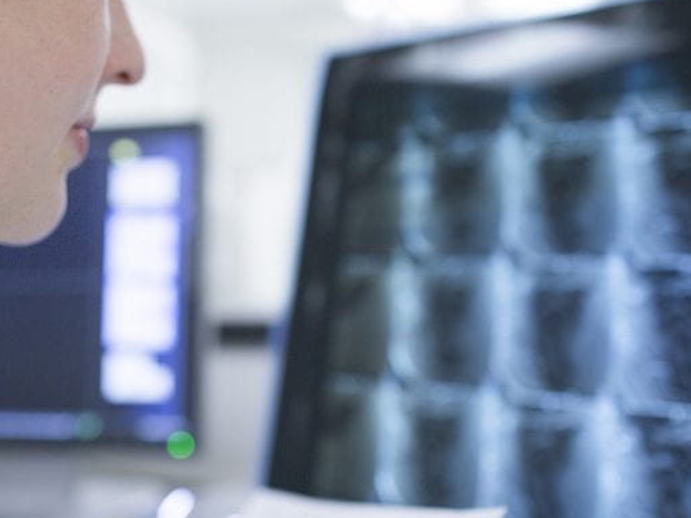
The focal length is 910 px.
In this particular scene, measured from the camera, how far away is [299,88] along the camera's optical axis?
21.2 feet

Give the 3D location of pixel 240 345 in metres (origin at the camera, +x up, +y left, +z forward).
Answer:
(-0.14, 0.17, 1.46)

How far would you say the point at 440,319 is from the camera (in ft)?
2.51

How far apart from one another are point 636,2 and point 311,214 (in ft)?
1.03

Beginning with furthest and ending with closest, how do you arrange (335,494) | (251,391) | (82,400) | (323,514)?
(251,391), (82,400), (335,494), (323,514)

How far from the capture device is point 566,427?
684 mm

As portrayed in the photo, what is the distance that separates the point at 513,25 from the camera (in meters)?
0.73

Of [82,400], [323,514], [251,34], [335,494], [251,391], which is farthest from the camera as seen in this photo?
[251,34]

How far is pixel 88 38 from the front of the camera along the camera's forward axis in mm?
553

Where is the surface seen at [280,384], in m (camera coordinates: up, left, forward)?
(-0.11, 0.06, 0.79)

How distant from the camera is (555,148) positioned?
2.35 feet

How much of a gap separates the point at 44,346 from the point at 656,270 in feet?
2.64

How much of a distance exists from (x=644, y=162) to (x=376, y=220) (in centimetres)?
23

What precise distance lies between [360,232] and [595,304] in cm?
22

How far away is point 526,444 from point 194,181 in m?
0.62

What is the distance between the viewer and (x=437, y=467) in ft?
2.41

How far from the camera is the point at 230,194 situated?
2.96 meters

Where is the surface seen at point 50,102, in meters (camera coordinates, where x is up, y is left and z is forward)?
(0.10, 0.18, 0.55)

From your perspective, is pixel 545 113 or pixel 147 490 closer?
pixel 545 113

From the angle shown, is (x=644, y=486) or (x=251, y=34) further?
(x=251, y=34)

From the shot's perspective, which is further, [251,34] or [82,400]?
[251,34]

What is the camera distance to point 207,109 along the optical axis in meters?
5.97

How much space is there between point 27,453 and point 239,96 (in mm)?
5542
